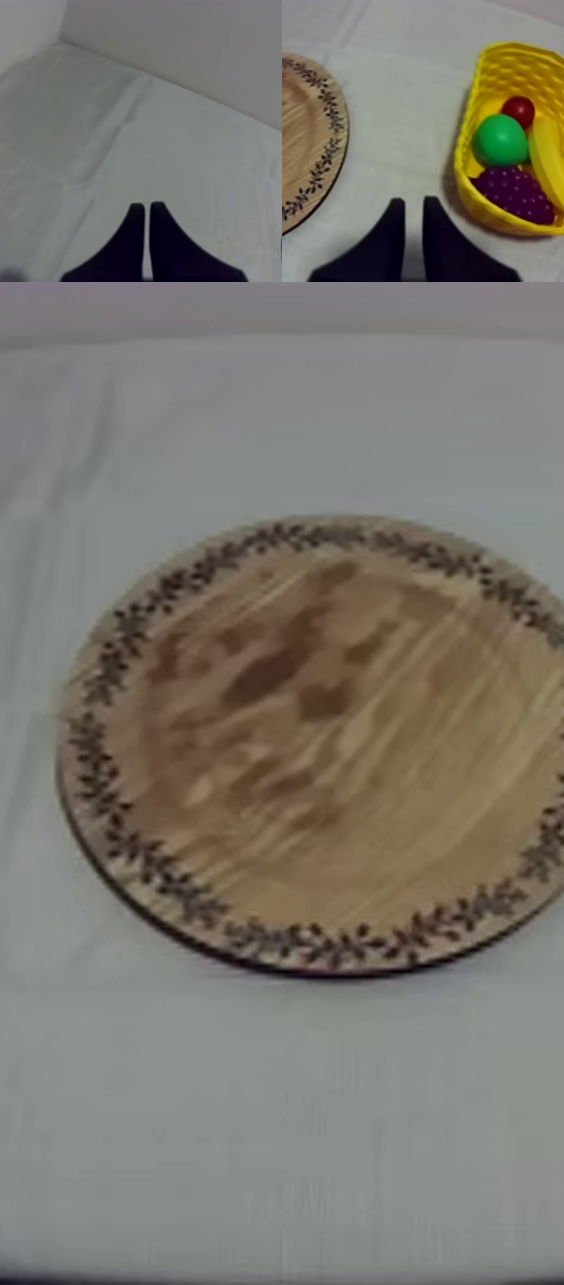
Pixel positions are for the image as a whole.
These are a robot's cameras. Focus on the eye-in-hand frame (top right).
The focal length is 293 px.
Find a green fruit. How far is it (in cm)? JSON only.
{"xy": [500, 140], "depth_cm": 32.5}
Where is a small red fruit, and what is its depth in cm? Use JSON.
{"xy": [519, 109], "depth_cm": 35.8}
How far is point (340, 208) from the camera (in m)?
0.33
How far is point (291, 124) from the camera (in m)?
0.37
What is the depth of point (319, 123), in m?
0.36
